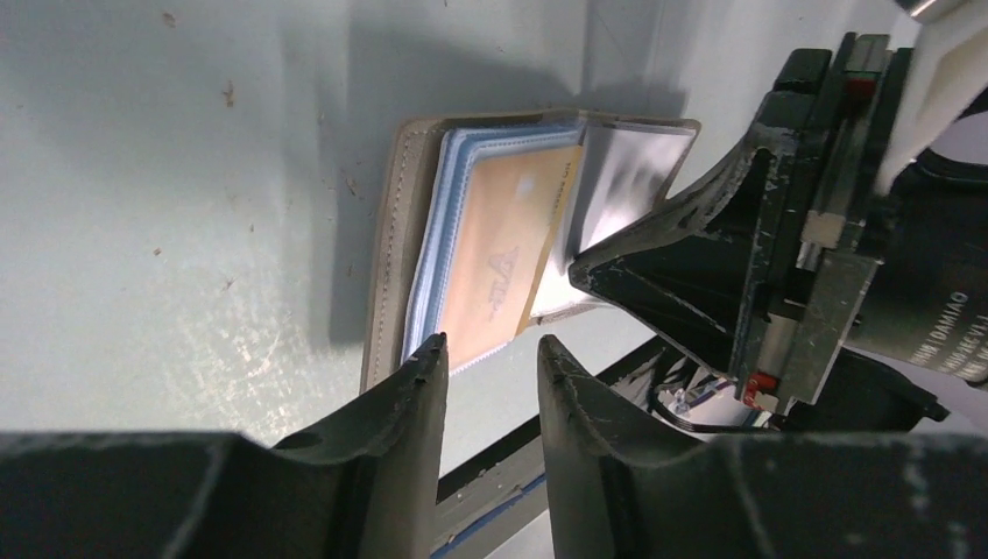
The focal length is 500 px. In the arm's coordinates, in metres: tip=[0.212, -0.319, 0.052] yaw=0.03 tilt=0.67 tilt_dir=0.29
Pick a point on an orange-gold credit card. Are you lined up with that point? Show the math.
Orange-gold credit card: pixel (520, 186)
Where the gripper would land, going straight down: (441, 294)
Offset right in the picture ~ 0.034 m
Offset up in the picture ~ 0.028 m
Picture right, in the arm's axes = (cos(yaw), sin(yaw)) = (cos(0.03), sin(0.03)) = (1.000, 0.030)
Picture up, in the arm's axes = (-sin(yaw), cos(yaw)) = (-0.030, 1.000)
Move = offset right * picture right + offset up * picture up = 0.034 * (1.000, 0.030) + 0.028 * (-0.030, 1.000) = (0.033, 0.029) m
Goal = tip + move = (0.212, -0.319) + (0.033, 0.029) = (0.245, -0.290) m
Distance to move = sqrt(0.033**2 + 0.029**2) = 0.044 m
Lined up (within 0.02 m)? 0.044 >= 0.02, so no
